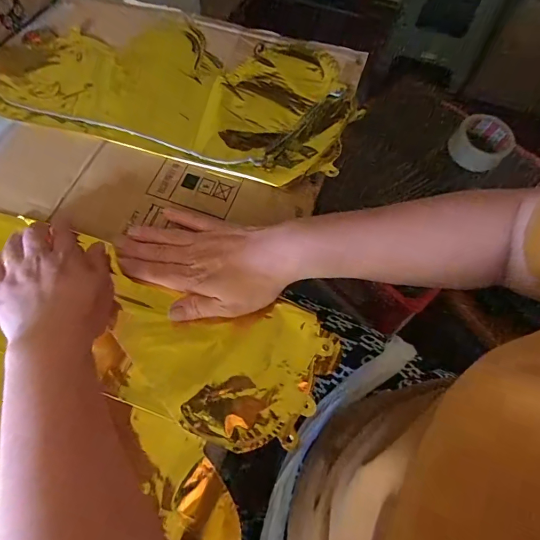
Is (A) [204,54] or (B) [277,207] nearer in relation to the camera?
(B) [277,207]

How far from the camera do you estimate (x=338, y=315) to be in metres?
0.60

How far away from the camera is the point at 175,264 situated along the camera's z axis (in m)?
0.34

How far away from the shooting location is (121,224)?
1.204 ft

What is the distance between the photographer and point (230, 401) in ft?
1.03

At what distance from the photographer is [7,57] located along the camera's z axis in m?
0.47

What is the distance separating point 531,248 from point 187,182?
31.1cm

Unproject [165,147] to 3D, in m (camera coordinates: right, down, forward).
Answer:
(-0.118, -0.137, 0.416)

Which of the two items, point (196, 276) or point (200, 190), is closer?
point (196, 276)

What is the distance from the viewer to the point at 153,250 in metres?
0.35

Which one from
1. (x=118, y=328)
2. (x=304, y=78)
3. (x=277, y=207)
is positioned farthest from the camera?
(x=304, y=78)

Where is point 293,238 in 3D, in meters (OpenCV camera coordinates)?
(0.018, -0.026, 0.312)

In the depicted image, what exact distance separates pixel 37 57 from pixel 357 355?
1.940 feet

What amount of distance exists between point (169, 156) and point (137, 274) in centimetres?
14.8

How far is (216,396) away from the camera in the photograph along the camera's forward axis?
0.31 metres

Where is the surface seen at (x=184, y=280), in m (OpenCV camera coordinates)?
(-0.076, 0.010, 0.331)

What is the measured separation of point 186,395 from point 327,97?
38.2cm

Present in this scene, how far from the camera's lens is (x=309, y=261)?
1.035 feet

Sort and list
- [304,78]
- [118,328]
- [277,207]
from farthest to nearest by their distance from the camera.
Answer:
[304,78]
[277,207]
[118,328]

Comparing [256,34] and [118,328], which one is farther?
[256,34]

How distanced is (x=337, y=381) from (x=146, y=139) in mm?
390

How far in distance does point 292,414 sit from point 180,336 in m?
0.12

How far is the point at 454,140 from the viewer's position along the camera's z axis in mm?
767
